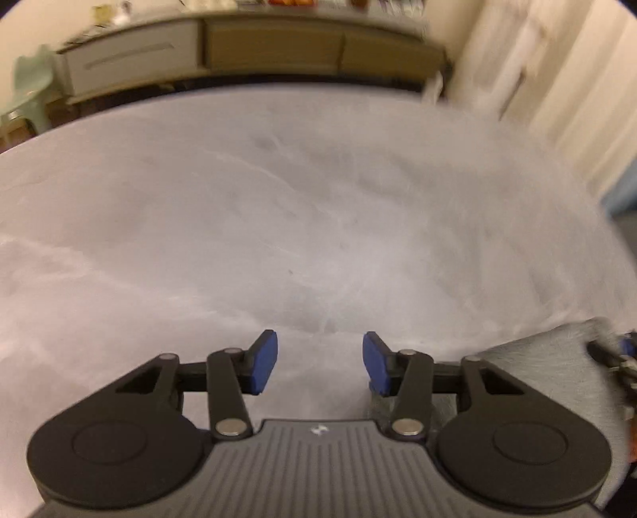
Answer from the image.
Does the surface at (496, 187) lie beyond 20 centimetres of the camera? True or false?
true
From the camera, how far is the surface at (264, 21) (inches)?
around 36.7 inches
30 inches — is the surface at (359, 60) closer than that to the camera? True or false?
false
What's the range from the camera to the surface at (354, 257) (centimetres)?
around 26.5 centimetres
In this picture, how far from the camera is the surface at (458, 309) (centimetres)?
around 25.6 centimetres
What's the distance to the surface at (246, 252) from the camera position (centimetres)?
around 25.0 centimetres
